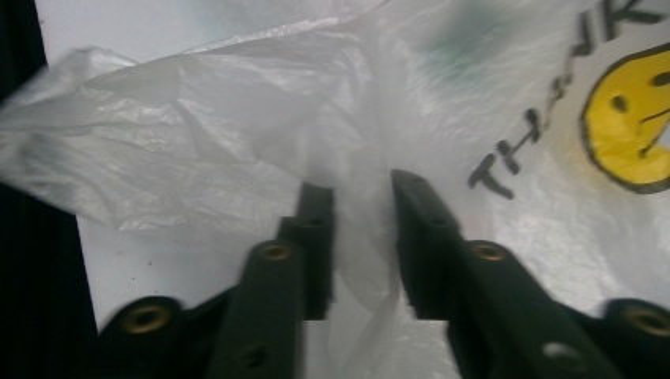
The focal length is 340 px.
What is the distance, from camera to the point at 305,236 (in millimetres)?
80
